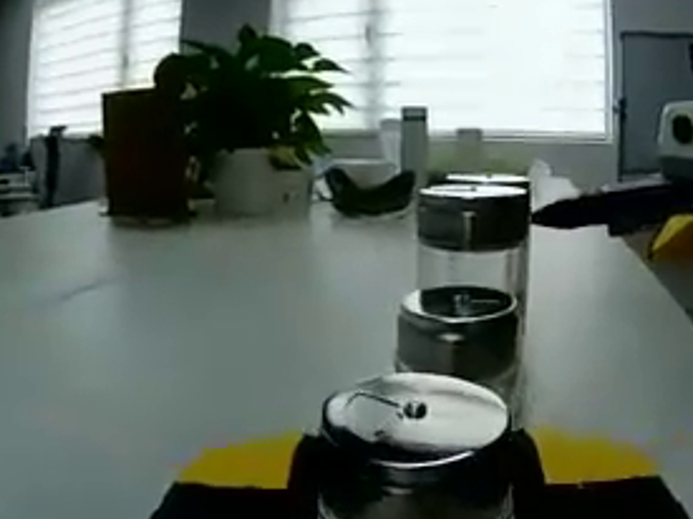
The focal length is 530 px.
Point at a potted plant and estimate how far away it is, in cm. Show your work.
Pixel: (255, 99)
Endpoints: (189, 148), (327, 79)
Span in pixels = √((327 − 189)² + (148 − 79)²) = 154 px
True span ≈ 29.4 cm
Distance from the camera = focal length × true span ÷ span in pixels = 530 × 29.4 ÷ 154 = 101.2 cm
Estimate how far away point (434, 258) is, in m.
0.247
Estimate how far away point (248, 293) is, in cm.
48.5
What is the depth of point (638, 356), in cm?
33.9
